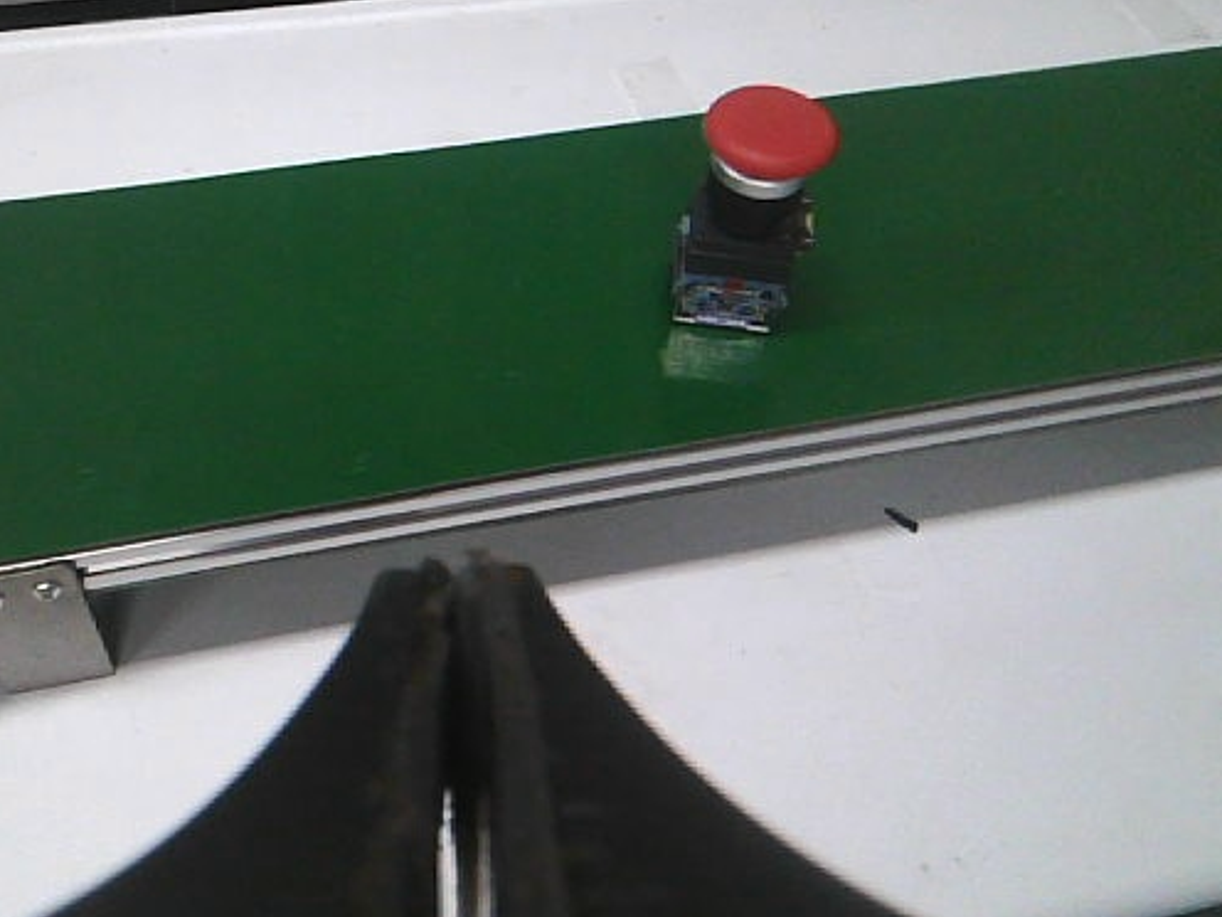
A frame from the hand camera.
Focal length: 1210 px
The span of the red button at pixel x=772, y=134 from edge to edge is 4 cm.
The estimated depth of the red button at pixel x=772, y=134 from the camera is 35 cm.
